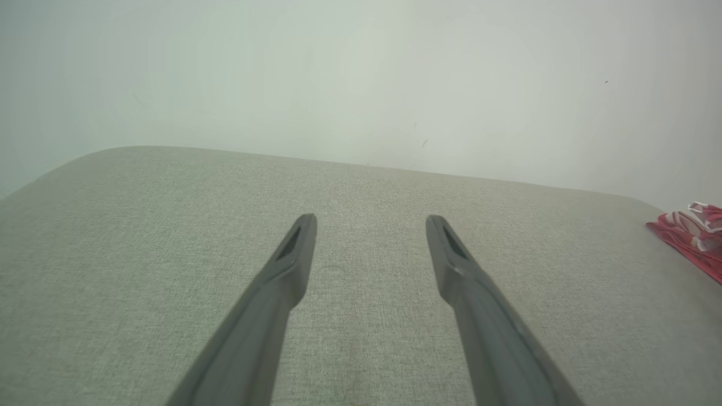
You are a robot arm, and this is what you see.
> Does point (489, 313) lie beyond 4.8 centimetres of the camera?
Yes
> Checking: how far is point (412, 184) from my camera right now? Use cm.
39.3 centimetres, roughly.
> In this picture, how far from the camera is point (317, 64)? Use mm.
513 millimetres or so.
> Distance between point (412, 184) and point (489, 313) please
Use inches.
Somewhere around 13.3 inches.
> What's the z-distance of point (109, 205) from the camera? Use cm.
Estimated at 26.1 centimetres.
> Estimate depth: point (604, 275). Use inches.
Approximately 11.1 inches.
